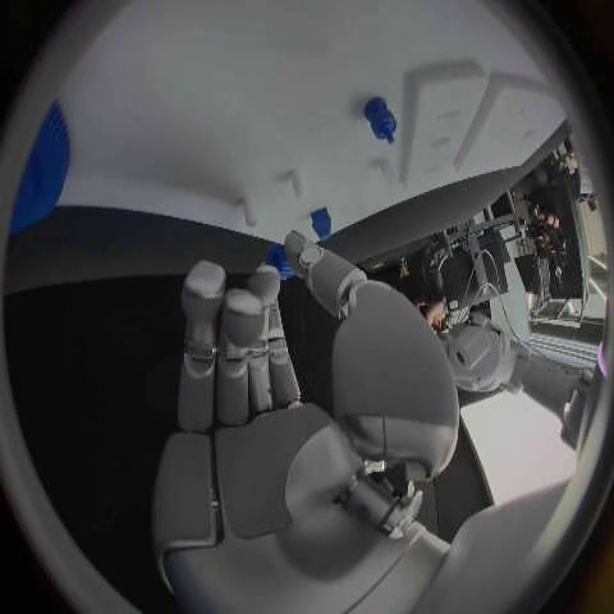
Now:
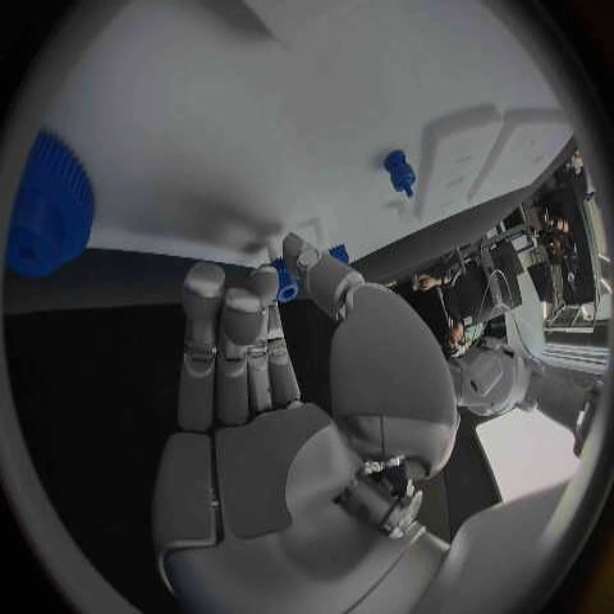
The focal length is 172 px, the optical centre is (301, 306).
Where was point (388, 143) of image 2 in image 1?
[368, 89]
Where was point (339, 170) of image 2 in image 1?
[317, 116]
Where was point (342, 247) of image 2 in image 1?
[324, 211]
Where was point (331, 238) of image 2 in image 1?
[312, 200]
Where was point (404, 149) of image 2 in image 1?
[385, 96]
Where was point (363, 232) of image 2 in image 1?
[347, 195]
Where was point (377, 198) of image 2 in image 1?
[360, 154]
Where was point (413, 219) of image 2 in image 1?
[399, 185]
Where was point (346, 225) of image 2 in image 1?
[327, 184]
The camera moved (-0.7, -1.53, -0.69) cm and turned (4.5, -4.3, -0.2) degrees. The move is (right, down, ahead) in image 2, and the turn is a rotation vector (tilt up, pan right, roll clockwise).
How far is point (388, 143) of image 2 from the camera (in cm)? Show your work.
In image 1: (368, 89)
Lens distortion: too large to triangulate
Depth ≈ 6.8 cm
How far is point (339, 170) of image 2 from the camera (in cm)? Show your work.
In image 1: (317, 116)
Lens distortion: too large to triangulate
Depth ≈ 8.3 cm
